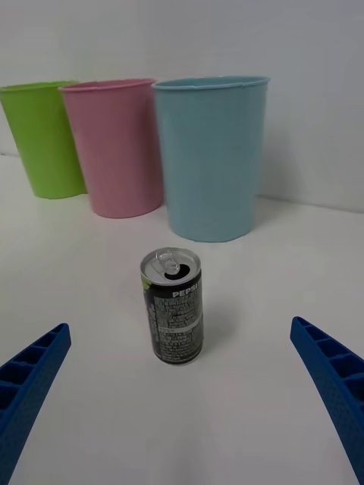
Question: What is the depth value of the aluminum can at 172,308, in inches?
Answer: 9.7

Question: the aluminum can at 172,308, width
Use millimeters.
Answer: 49

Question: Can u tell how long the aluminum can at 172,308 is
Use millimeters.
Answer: 113

